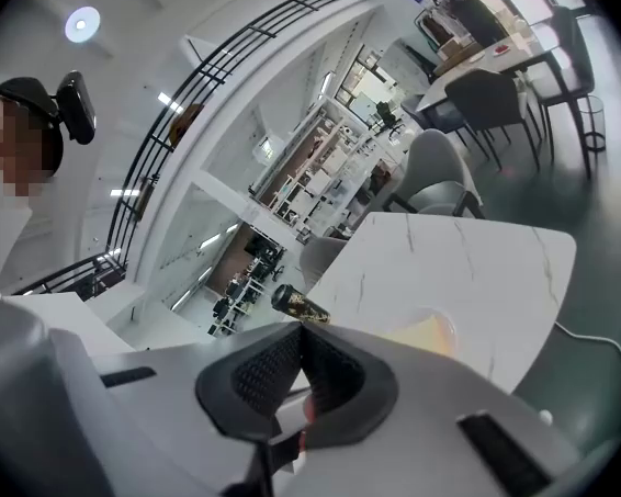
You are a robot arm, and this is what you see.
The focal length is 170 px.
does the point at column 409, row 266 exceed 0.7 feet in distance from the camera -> Yes
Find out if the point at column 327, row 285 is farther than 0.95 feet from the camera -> Yes
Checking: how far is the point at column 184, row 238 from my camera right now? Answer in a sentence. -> The distance from the camera to the point at column 184, row 238 is 10.7 feet.
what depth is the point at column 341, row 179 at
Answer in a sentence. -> The point at column 341, row 179 lies at roughly 8.0 feet from the camera.
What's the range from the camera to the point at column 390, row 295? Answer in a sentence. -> Relative to the camera, the point at column 390, row 295 sits at a depth of 1.3 feet.
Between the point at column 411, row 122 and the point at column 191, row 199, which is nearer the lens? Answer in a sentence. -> For the point at column 191, row 199 versus the point at column 411, row 122, closer to the camera is the point at column 191, row 199.
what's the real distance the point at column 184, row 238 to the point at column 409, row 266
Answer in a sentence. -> A string stretched from the point at column 184, row 238 to the point at column 409, row 266 would measure 14.0 feet.
